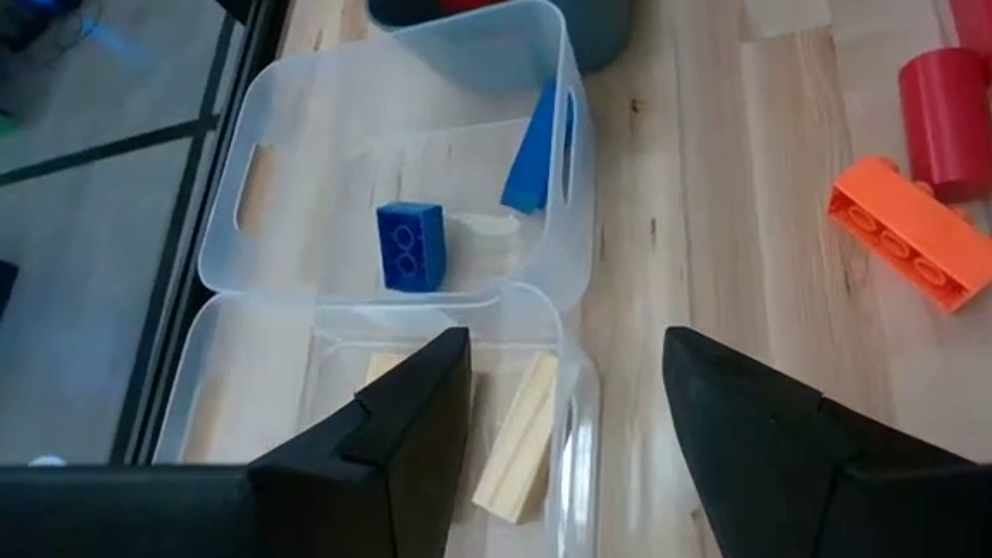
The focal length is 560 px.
In this image, would the orange block seen at 917,233 be right or left of the blue block seen at 409,221?
A: right
B: left

A

Is a 20 inches forward movement of the gripper going to overshoot the blue block seen at 409,221 with the fingertips?
A: No
B: Yes

B

Moving forward 9 inches, would the gripper's fingertips stop short of the orange block seen at 917,233?
A: Yes
B: No

B

